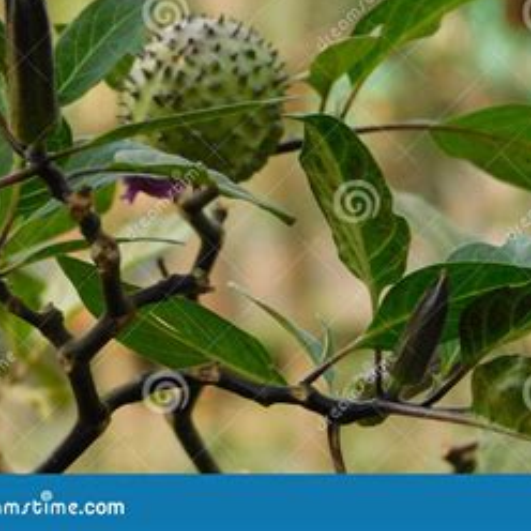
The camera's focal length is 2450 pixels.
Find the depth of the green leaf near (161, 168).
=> 70.0cm
